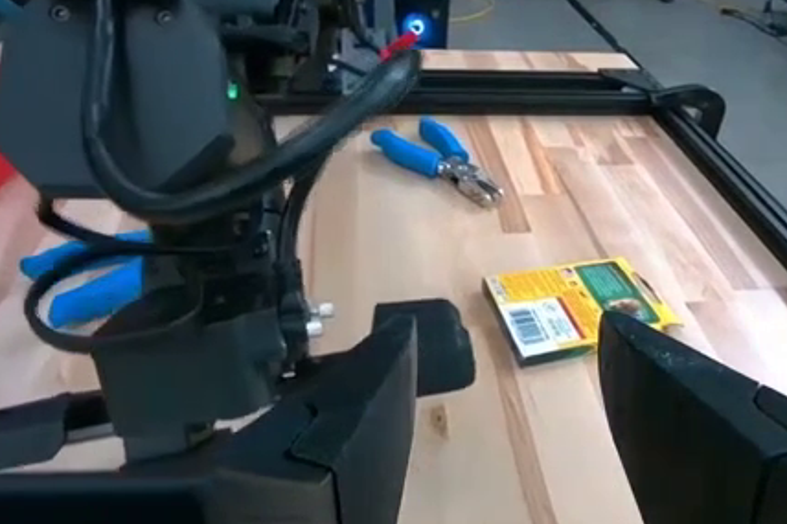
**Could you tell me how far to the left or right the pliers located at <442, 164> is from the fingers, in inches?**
Best guess: 1.1 inches to the left.

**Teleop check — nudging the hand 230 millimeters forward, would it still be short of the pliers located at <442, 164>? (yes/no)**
yes

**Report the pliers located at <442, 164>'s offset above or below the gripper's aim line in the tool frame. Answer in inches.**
Move 2.5 inches down.

